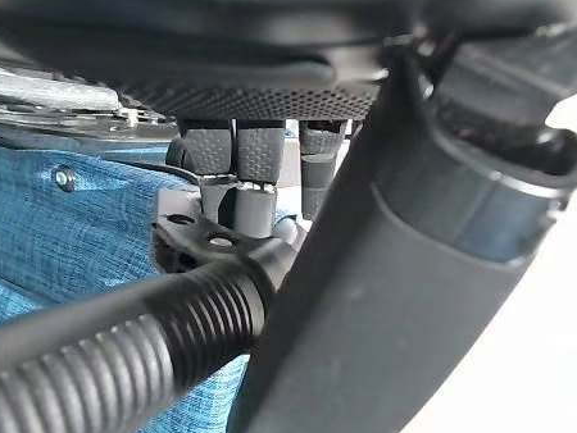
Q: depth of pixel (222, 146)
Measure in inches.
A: Relative to the camera, pixel (222, 146) sits at a depth of 5.5 inches.
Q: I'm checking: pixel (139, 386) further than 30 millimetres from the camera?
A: yep
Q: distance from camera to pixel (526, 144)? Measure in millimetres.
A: Measured from the camera, pixel (526, 144) is 54 millimetres away.
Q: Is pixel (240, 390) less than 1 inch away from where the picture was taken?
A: nope
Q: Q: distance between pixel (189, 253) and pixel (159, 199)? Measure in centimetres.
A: A straight line from pixel (189, 253) to pixel (159, 199) would be 4.2 centimetres long.
